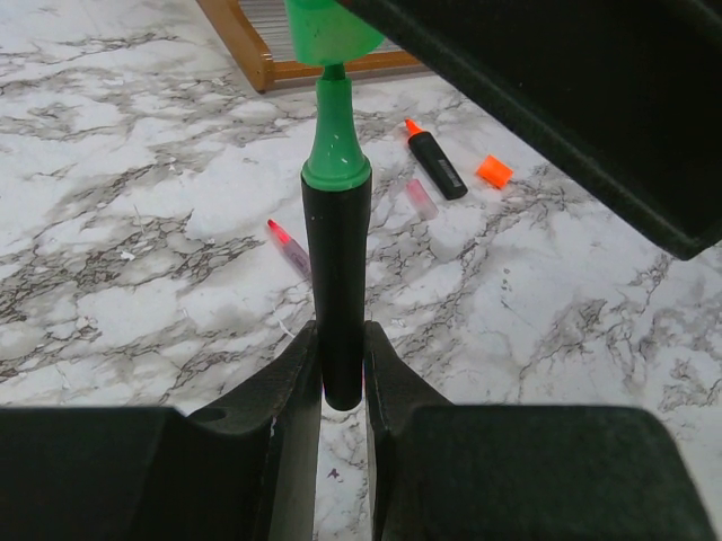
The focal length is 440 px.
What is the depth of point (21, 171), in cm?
30.6
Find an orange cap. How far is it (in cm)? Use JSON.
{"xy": [492, 169], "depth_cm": 43.7}
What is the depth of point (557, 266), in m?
0.409
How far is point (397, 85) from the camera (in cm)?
49.1
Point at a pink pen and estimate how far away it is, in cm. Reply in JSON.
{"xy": [291, 248], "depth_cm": 32.7}
